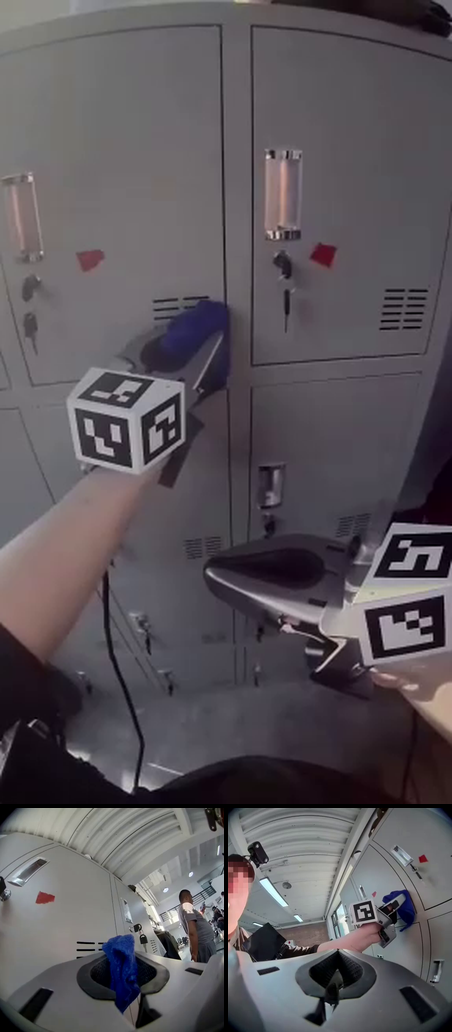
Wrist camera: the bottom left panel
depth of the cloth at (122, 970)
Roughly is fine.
7 centimeters.
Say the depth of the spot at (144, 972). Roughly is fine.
6 centimeters.
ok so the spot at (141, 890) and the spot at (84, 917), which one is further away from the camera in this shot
The spot at (141, 890).
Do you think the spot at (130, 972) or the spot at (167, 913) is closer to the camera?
The spot at (130, 972).
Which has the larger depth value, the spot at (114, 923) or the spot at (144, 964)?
The spot at (114, 923).
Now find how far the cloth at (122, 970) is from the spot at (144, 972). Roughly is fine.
3 centimeters.
